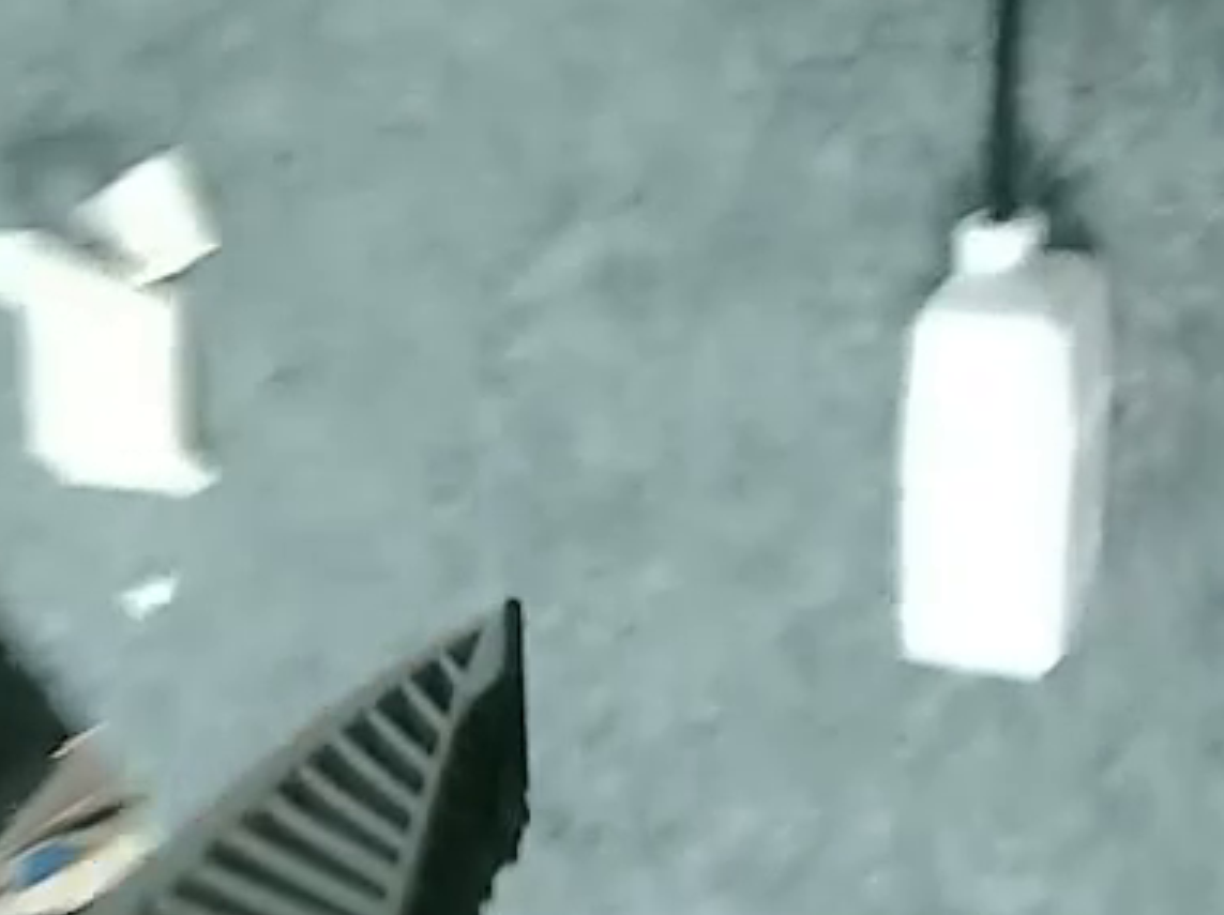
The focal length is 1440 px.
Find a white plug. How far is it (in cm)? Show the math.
Pixel: (1010, 351)
Edges: (991, 674), (1014, 218)
Size in pixels = √((1014 − 991)² + (674 − 218)²) = 457 px
Actual size ≈ 6.0 cm
Depth = focal length × actual size / size in pixels = 1440 × 6.0 / 457 = 18.9 cm
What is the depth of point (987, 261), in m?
0.187
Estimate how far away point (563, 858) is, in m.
0.284
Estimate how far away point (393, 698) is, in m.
0.111
